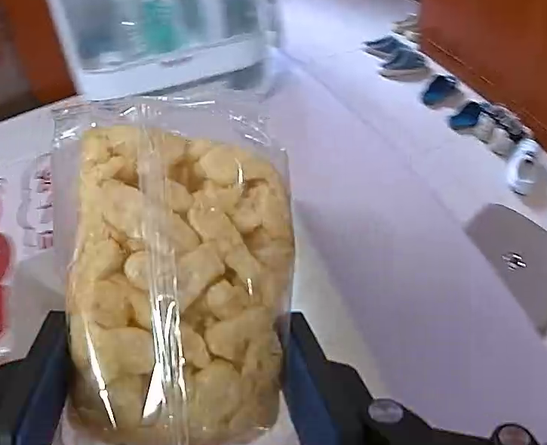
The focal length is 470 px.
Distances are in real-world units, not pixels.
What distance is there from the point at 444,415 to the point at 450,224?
0.21m

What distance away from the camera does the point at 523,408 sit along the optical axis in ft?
1.12

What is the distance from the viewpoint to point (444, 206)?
0.49m

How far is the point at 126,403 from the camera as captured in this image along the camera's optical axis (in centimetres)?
9.7

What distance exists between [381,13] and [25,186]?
252.8 centimetres

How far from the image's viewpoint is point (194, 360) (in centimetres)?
10.2

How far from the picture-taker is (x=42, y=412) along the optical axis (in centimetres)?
8.0

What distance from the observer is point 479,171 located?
5.308 feet

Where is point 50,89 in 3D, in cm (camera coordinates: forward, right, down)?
(67.9, -36.5, -22.2)

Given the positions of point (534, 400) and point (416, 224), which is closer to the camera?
point (534, 400)

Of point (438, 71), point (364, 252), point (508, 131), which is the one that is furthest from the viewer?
point (438, 71)

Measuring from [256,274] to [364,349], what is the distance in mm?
209

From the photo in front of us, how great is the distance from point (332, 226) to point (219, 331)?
1.269ft

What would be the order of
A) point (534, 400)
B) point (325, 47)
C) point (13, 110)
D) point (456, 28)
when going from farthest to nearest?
point (325, 47)
point (456, 28)
point (13, 110)
point (534, 400)

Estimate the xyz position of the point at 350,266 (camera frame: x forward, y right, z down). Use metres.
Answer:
(0.449, 0.076, 0.043)

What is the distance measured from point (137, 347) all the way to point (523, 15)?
6.291 ft

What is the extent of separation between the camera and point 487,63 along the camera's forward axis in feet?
5.88

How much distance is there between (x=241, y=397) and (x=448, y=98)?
6.763 ft

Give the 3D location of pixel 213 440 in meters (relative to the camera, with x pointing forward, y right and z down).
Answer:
(0.102, -0.012, 0.053)

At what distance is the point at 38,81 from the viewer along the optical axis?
663mm

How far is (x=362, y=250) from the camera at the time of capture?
1.516 ft

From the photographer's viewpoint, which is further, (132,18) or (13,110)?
(13,110)

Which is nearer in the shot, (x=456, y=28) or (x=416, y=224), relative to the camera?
(x=416, y=224)
